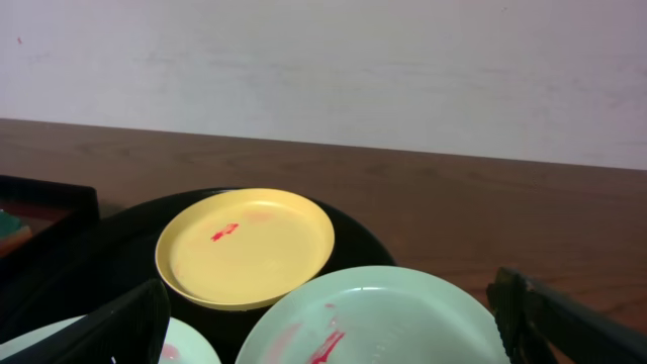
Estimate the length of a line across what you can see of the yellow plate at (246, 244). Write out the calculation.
Real size ≈ 18.1 cm
Opposite edges: (156, 249), (332, 249)
Size in pixels = 332 − 156 = 176 px
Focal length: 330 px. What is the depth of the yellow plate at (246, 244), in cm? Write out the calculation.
Depth = focal length × real size ÷ size in pixels = 330 × 18.1 ÷ 176 = 33.9 cm
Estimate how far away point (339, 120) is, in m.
0.603
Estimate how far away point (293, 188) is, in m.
0.485
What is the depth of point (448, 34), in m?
0.509
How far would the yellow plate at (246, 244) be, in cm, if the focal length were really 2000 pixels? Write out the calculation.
Depth = focal length × real size ÷ size in pixels = 2000 × 18.1 ÷ 176 = 205.7 cm
